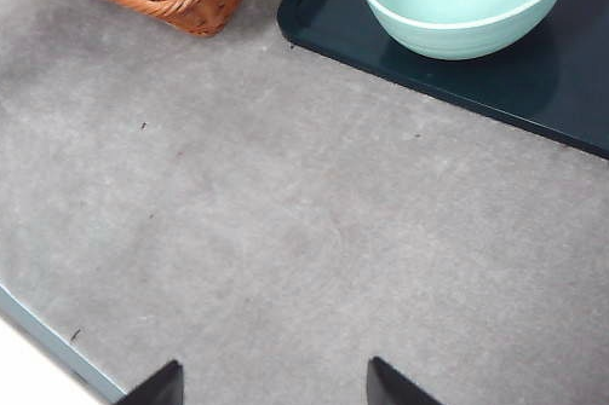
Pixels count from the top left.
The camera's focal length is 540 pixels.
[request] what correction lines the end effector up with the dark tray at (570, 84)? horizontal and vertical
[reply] Shift 0.168 m right and 0.046 m up.
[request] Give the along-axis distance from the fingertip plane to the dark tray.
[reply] 0.217 m forward.
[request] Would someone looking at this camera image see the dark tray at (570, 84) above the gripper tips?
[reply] Yes.
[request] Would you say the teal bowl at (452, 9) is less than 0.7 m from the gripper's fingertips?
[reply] yes
